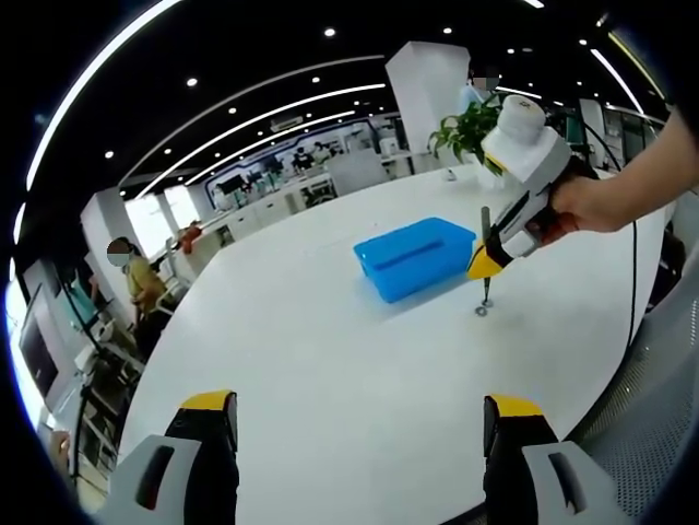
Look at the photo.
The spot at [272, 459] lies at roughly 6.6 inches from the camera.
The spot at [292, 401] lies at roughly 9.0 inches from the camera.
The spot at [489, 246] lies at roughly 8.0 inches from the camera.
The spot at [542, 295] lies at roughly 9.5 inches from the camera.
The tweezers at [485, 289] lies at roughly 10.3 inches from the camera.
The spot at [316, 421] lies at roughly 8.0 inches from the camera.
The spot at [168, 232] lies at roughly 165.7 inches from the camera.
